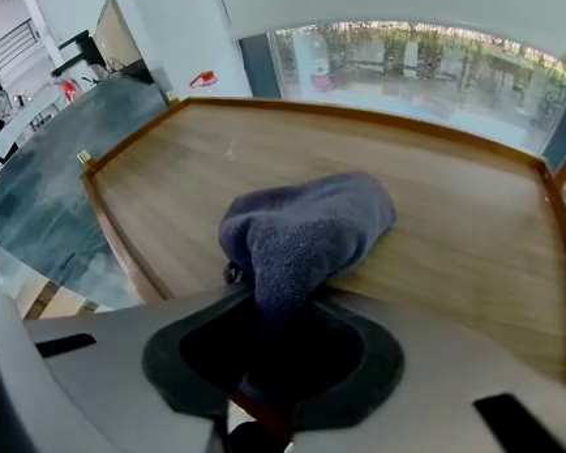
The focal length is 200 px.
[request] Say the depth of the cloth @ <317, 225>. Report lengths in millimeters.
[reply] Roughly 102 mm from the viewpoint.
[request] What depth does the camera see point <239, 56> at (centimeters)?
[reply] Roughly 45 cm from the viewpoint.
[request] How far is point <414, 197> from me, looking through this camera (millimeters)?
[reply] It's roughly 149 mm from the lens.
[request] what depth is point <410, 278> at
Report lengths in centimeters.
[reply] Estimated at 12 cm.
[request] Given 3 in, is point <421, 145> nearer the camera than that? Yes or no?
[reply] No
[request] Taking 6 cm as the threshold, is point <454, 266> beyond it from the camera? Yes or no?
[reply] Yes
